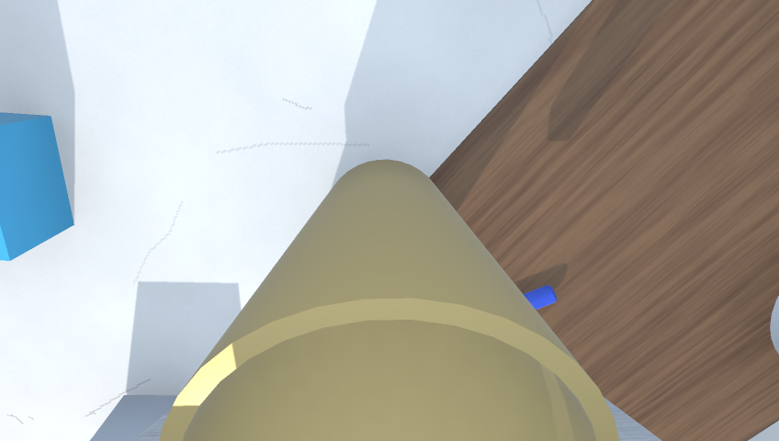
(1) Is the separation between the cup near <389, 365> and the tool tip below 0.9 cm? Format: JSON
Solution: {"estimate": false}
(2) does the spot at pixel <671, 198> fall within 7.4 cm of gripper tips
Format: JSON
Solution: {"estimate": false}
(3) What movement along the gripper's own three axes takes its tips to the spot at pixel <579, 69> in cm? A rough figure will do. Format: JSON Use signs: + is right and up and forward.
Solution: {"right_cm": 7, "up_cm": 7, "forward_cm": 4}
